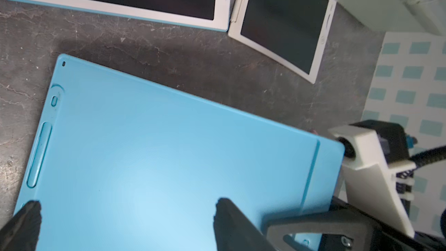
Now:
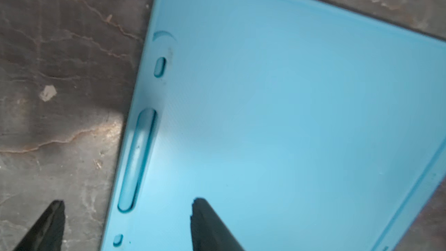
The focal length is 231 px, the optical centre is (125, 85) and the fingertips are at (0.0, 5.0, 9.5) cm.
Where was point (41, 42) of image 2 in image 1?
out of view
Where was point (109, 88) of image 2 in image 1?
[12, 120]
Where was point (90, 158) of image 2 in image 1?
[4, 160]
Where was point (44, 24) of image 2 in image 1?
out of view
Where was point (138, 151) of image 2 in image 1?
[40, 147]
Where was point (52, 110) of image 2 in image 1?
out of view
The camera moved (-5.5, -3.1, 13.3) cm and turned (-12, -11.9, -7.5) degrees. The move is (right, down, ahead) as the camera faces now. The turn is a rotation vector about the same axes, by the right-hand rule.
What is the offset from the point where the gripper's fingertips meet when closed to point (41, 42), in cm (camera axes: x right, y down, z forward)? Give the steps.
Match in image 1: out of view, so can't triangulate
Depth ≈ 9.9 cm
Right of the camera = (x − centre x) × depth / focal length = (41 − 125) × 9.9 / 231 = -3.6 cm
Down from the camera = (y − centre y) × depth / focal length = (42 − 85) × 9.9 / 231 = -1.8 cm
Offset = (right, down, depth) − fingertips = (-3.6, -1.8, 9.9) − (0.0, 5.0, 9.5) = (-3.6, -6.8, 0.4) cm
Is that point where the fingertips would close? no
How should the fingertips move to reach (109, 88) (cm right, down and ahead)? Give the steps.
Match in image 1: (12, 120)
Lens distortion: small
Corrected for the turn = (12, 120) rotated by (12, 11.9, 7.5) degrees = (67, 60)
Disparity in x = 67 − 109 = -42 px
Pixels from centre = 67 − 125 = -58 px
Depth = (focal length × move right − pixels from centre × move ahead) / disparity = (231 × (-5.5) − (-58) × 13.3) / (-42) = (-1270.5 − (-771.4)) / (-42) = -499.1 / (-42) = 11.9 cm
Right of the camera = (x − centre x) × depth / focal length = (109 − 125) × 11.9 / 231 = -0.8 cm
Down from the camera = (y − centre y) × depth / focal length = (88 − 85) × 11.9 / 231 = 0.2 cm
Offset = (right, down, depth) − fingertips = (-0.8, 0.2, 11.9) − (0.0, 5.0, 9.5) = (-0.8, -4.8, 2.4) cm
Is that point where the fingertips would close? no
